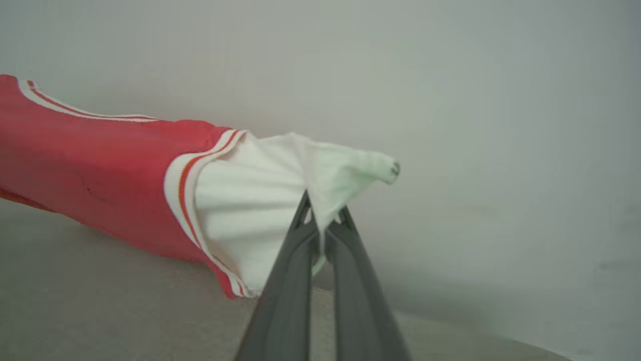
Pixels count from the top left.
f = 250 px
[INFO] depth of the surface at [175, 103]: 32.5 centimeters
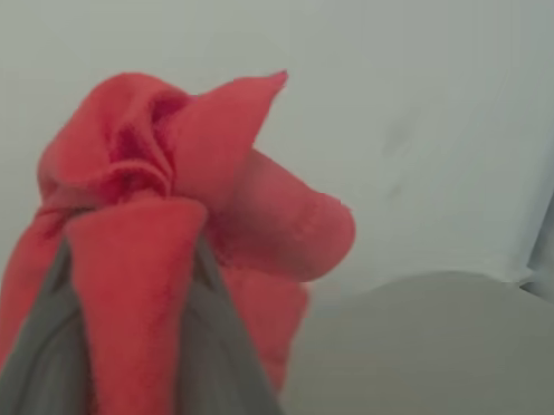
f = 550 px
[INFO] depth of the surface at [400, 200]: 81.8 centimeters
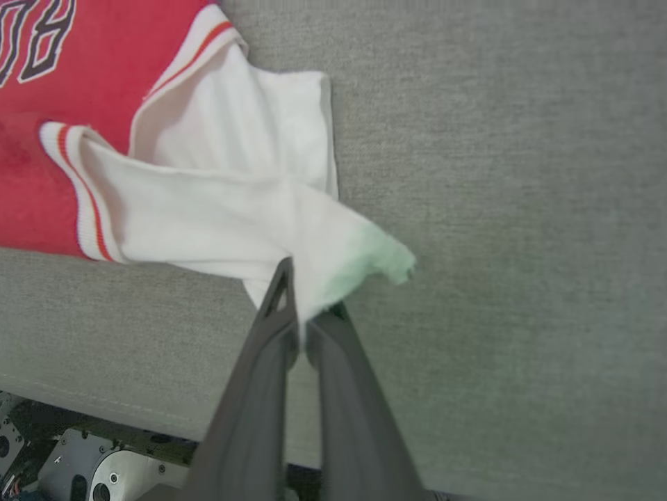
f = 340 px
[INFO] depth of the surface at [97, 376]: 15.3 centimeters
